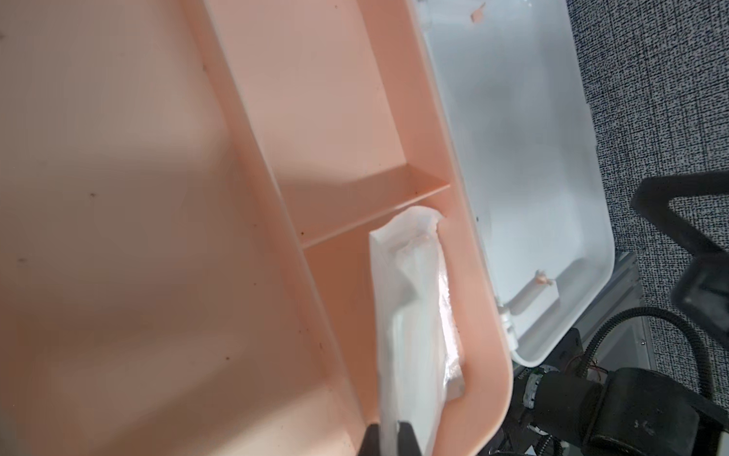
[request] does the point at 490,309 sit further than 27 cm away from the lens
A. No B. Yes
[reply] A
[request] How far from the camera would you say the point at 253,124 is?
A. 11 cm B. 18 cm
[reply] A
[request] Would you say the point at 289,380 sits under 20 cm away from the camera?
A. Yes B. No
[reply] A
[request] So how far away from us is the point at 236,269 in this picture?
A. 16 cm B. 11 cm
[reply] B
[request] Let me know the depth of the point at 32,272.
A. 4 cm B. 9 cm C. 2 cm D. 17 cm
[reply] B
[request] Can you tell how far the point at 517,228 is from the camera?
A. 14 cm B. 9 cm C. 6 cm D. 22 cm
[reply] D
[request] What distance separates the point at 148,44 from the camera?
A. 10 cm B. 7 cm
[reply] A
